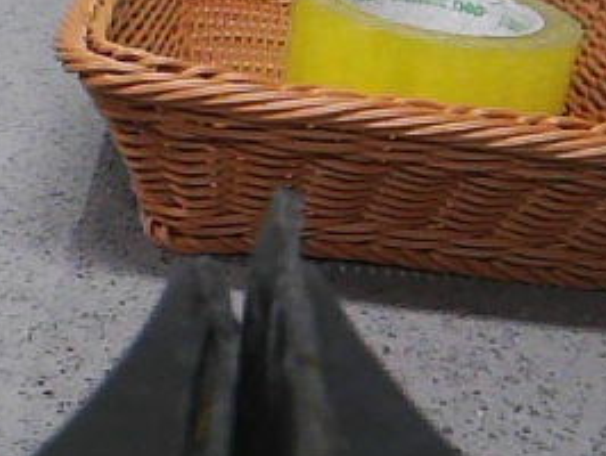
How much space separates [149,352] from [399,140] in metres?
0.216

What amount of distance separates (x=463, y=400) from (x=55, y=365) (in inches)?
4.21

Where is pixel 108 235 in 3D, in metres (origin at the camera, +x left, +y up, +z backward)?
(0.062, -0.003, -0.357)

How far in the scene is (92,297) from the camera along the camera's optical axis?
0.323 meters

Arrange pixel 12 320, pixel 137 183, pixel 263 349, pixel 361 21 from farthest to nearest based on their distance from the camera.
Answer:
pixel 361 21, pixel 137 183, pixel 12 320, pixel 263 349

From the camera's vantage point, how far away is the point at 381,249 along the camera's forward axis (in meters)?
0.354

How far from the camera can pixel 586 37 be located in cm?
51.3

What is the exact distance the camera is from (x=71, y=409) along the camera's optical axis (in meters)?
0.276

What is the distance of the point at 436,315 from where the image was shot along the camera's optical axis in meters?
0.344

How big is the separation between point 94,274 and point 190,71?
7.2cm

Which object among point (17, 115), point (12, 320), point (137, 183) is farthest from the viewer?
point (17, 115)

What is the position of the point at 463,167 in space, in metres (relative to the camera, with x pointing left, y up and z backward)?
(-0.045, 0.017, -0.317)

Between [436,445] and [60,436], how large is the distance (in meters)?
0.028

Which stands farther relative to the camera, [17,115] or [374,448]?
[17,115]

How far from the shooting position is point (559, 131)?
1.016ft

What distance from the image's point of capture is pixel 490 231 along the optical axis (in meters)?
0.344

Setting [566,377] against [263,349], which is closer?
[263,349]

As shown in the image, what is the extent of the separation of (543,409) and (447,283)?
0.210ft

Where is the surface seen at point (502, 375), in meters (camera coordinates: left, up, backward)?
(-0.055, -0.040, -0.320)

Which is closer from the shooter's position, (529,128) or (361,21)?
(529,128)

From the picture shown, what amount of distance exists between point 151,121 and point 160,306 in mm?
206

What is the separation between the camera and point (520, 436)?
0.295 meters

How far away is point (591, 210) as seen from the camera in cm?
33.4
